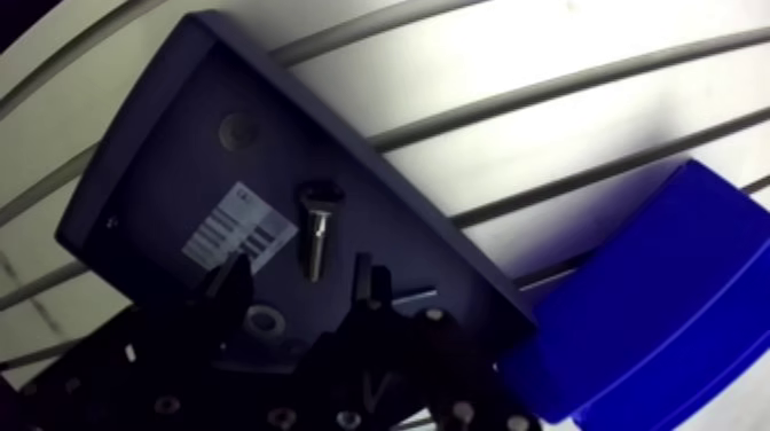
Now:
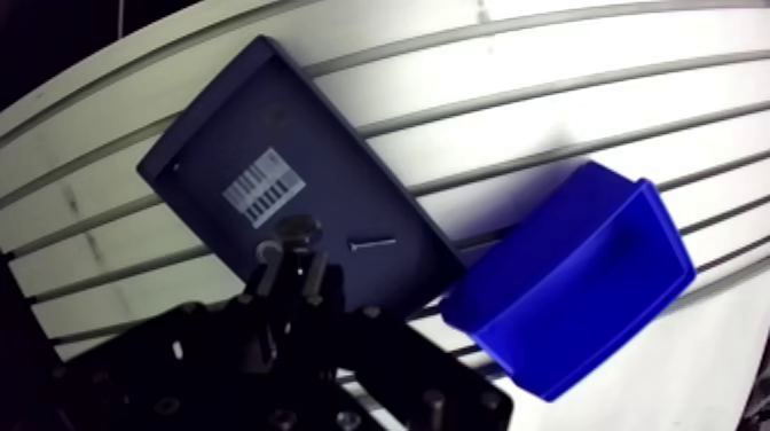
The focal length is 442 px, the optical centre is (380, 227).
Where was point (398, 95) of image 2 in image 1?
[424, 83]
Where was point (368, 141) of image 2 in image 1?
[387, 156]
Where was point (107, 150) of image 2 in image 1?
[29, 199]
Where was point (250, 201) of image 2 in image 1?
[222, 257]
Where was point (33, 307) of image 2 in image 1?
[4, 373]
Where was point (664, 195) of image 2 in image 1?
[761, 192]
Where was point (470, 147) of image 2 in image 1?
[539, 152]
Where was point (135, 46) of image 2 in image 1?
[29, 56]
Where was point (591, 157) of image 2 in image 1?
[693, 154]
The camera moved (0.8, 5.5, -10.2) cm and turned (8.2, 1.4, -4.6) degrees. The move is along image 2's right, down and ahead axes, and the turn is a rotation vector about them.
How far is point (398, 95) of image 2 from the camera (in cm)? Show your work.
In image 1: (424, 83)
Lens distortion: small
With the camera's turn undone = (424, 83) rotated by (-8.2, -1.4, 4.6) degrees = (420, 154)
Parallax in y = 154 - 95 = 59 px
Pixels from centre = 154 - 227 = -73 px
Depth = (focal length * move down - pixels from centre * move ahead) / parallax = (442 * 5.5 - (-73) * (-10.2)) / 59 = (2431 - 744.6) / 59 = 1686.4 / 59 = 28.6 cm
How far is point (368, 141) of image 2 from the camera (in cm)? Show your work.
In image 1: (387, 156)
Lens distortion: small
With the camera's turn undone = (387, 156) rotated by (-8.2, -1.4, 4.6) degrees = (379, 220)
Parallax in y = 220 - 141 = 79 px
Pixels from centre = 220 - 227 = -7 px
Depth = (focal length * move down - pixels from centre * move ahead) / parallax = (442 * 5.5 - (-7) * (-10.2)) / 79 = (2431 - 71.4) / 79 = 2359.6 / 79 = 29.9 cm
